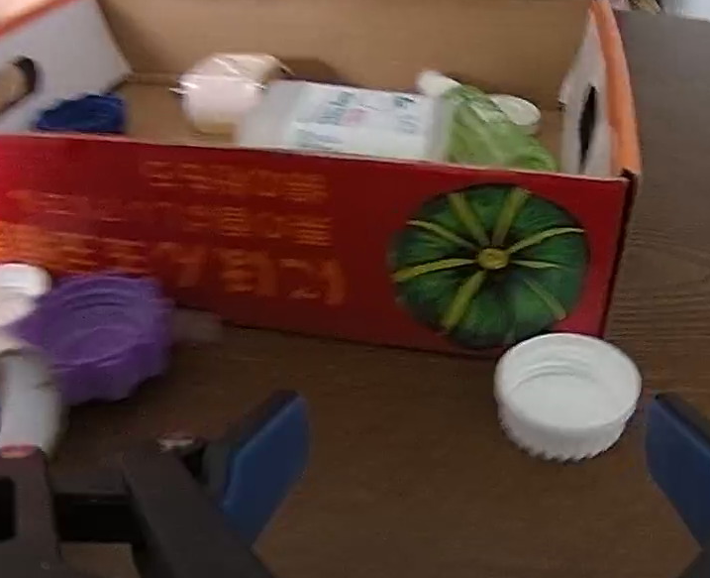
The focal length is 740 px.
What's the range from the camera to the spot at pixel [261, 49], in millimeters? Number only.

432

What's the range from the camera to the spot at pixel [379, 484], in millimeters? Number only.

200

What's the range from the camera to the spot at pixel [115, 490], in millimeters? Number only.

89

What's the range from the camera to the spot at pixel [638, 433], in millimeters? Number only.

206

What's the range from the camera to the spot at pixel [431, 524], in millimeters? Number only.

187

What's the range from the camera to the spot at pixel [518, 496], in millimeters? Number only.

192

